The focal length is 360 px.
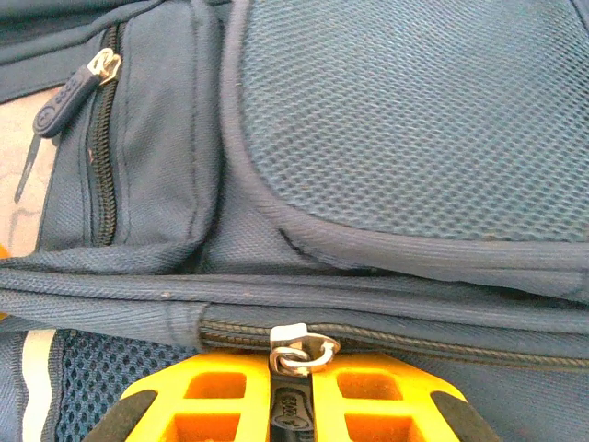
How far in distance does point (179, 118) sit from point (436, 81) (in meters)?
0.072

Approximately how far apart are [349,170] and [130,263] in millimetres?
59

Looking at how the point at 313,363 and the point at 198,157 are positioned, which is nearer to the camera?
the point at 313,363

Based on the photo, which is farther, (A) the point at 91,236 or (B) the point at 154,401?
(A) the point at 91,236

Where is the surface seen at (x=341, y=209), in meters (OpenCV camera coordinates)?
(0.010, -0.002, 0.072)

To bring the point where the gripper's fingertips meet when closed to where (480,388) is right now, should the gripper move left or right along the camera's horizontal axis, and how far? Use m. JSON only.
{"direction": "right", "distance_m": 0.046}

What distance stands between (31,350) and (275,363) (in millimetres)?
90

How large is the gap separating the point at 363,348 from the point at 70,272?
0.246 ft

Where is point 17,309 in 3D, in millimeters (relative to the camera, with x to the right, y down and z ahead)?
(-68, 22, 89)

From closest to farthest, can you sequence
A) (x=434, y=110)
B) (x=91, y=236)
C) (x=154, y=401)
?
(x=154, y=401) → (x=434, y=110) → (x=91, y=236)

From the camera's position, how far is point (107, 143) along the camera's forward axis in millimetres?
120

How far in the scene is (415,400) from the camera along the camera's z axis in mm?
62

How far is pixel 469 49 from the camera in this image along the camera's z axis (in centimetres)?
9.2

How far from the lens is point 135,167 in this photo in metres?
0.113

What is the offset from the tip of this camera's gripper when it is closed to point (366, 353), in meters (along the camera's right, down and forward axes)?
(0.015, -0.005, -0.015)

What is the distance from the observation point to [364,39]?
0.296ft

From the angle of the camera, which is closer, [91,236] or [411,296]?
[411,296]

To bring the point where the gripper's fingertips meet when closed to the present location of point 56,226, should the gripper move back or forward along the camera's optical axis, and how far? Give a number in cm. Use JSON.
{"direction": "forward", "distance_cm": 2.5}

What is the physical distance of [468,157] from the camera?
7.6 cm

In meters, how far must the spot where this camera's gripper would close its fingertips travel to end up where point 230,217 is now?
0.039

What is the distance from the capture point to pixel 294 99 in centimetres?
8.2

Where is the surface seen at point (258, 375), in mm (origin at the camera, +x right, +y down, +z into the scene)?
(-7, 30, 70)

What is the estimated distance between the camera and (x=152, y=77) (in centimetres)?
11.9

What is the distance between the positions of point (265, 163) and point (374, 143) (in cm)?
2.4

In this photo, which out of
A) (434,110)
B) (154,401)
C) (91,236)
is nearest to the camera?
(154,401)

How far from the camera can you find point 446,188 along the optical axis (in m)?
0.073

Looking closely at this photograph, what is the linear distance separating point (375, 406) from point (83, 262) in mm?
77
